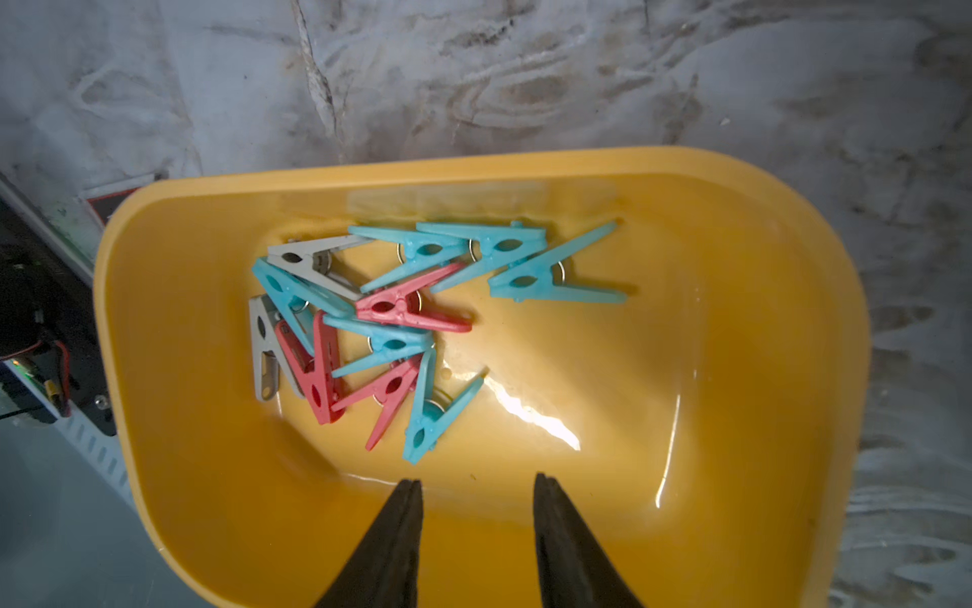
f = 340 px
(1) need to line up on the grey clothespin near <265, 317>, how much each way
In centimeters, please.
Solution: Left by 11.2 centimetres / up by 0.2 centimetres
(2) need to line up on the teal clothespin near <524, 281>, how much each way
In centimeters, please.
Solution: Right by 1.8 centimetres / up by 3.0 centimetres
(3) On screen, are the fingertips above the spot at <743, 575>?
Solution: Yes
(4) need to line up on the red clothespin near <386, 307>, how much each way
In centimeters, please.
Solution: Left by 4.6 centimetres / up by 1.2 centimetres
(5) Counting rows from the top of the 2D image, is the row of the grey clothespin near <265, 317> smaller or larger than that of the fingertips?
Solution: Smaller
